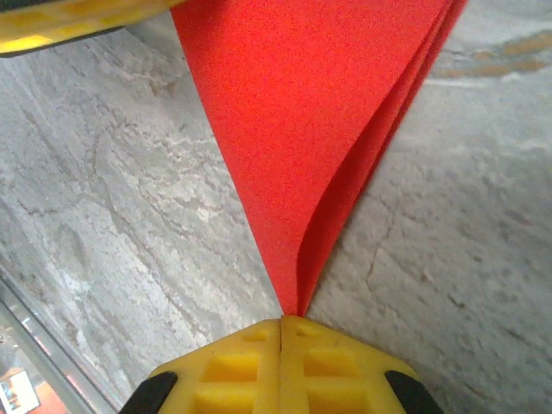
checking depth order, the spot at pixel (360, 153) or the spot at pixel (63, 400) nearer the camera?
spot at pixel (360, 153)
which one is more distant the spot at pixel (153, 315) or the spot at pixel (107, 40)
spot at pixel (153, 315)
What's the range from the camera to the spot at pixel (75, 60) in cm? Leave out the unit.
12.2
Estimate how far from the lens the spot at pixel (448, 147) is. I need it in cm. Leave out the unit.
6.2
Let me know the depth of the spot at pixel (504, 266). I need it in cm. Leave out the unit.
6.2
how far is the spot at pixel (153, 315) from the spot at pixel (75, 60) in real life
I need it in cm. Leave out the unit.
10.2
